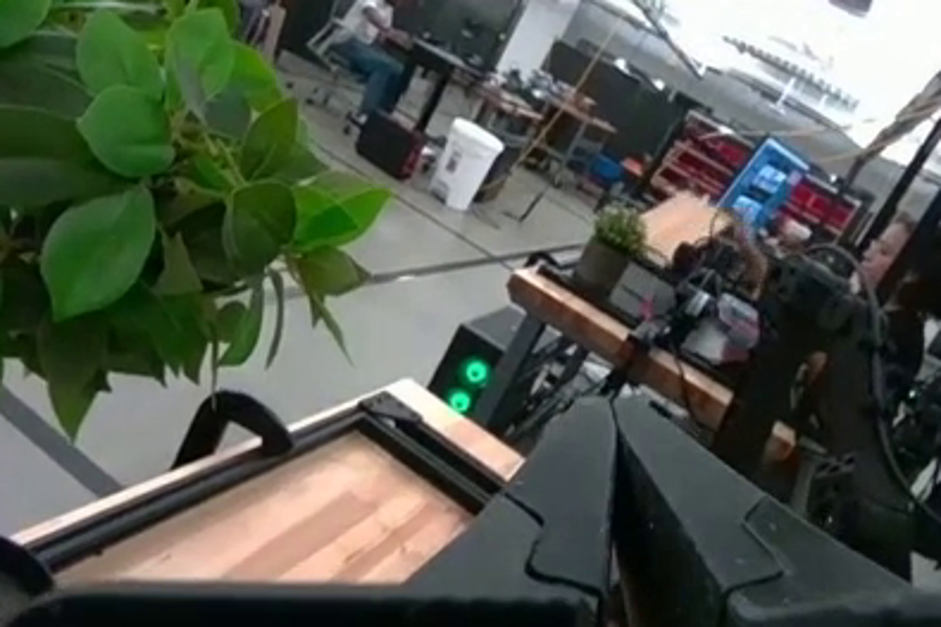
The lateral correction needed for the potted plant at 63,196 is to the left.
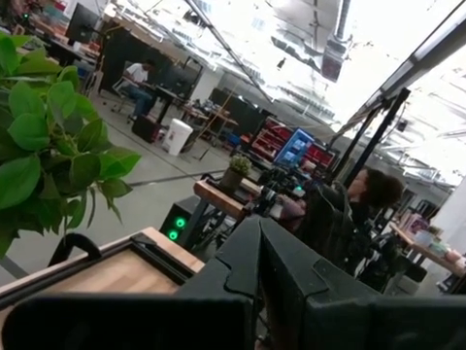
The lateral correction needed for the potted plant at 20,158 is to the left.
